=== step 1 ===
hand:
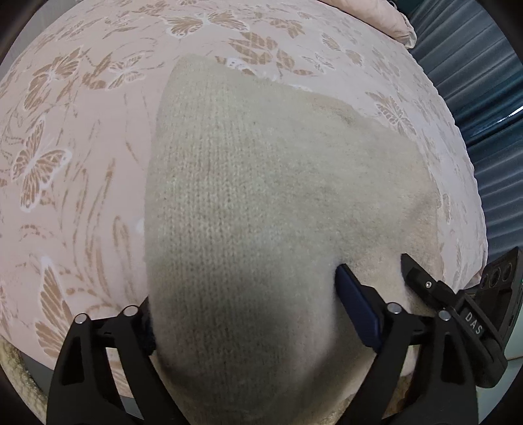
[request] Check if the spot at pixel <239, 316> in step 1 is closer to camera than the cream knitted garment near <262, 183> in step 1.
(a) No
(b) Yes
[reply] b
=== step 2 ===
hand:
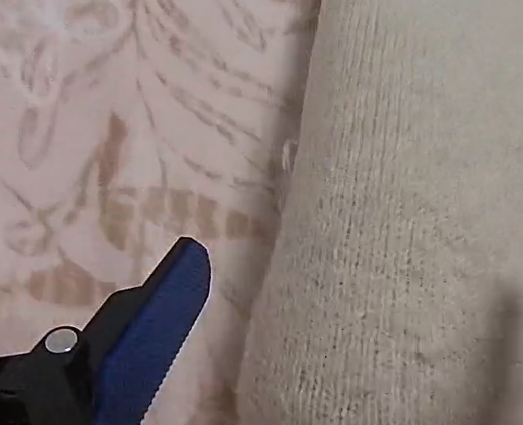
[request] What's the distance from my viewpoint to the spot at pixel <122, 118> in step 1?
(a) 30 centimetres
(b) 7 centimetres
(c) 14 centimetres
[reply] c
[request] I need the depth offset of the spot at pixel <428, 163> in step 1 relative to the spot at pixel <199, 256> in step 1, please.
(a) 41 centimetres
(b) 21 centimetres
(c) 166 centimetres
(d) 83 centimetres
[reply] b
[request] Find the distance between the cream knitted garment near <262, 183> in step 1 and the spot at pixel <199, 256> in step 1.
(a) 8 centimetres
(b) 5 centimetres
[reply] b
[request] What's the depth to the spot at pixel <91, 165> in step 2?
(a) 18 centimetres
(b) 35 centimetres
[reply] a
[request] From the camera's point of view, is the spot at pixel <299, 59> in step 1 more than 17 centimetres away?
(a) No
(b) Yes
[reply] b
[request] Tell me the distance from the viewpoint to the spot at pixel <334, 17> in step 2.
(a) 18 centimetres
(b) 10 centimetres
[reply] a
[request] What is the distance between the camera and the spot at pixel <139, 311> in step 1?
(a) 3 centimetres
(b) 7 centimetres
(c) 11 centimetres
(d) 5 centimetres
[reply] b
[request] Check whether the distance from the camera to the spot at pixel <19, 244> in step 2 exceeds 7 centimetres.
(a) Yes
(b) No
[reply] a
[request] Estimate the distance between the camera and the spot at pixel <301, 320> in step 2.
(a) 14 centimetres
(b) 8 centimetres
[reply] a
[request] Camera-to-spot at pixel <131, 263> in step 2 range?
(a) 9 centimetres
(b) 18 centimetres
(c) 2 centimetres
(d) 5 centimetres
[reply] b
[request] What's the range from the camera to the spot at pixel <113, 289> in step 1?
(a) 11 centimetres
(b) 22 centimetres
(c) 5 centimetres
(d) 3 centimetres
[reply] a
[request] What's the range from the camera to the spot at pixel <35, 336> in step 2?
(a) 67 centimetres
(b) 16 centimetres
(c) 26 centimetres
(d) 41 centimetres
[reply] b
